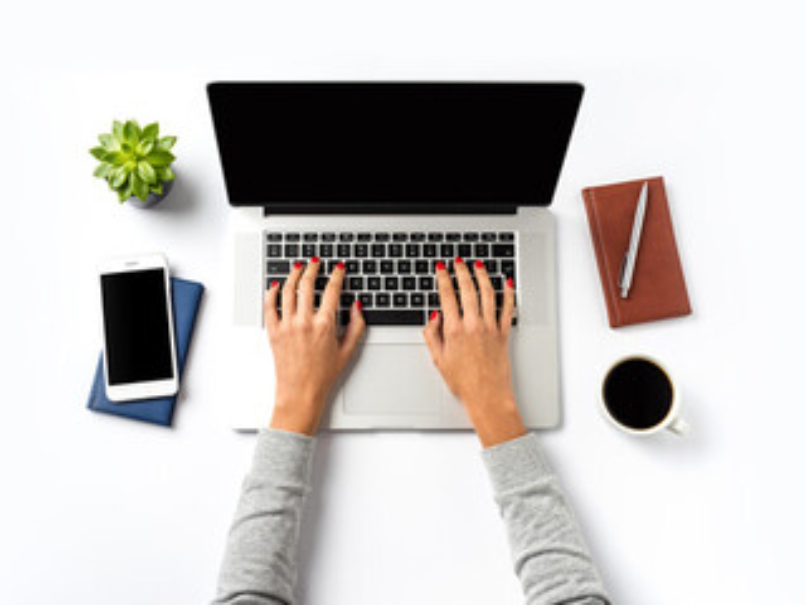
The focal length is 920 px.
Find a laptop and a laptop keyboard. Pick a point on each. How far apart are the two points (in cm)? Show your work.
Laptop: pixel (399, 223), depth ≈ 100.8 cm
Laptop keyboard: pixel (389, 268), depth ≈ 100.8 cm
Gap across the image ≈ 5.1 cm
Depth gap = 100.8 − 100.8 = 0.0 cm
Total distance = √(gap across the image² + depth gap²) = √(5.1² + 0.0²) = 5.1 cm
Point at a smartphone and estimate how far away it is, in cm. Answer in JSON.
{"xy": [137, 328], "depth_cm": 99.9}
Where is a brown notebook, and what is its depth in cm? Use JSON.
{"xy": [653, 253], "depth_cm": 103.6}
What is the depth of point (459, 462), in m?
0.992
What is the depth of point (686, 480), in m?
0.996
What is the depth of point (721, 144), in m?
1.077
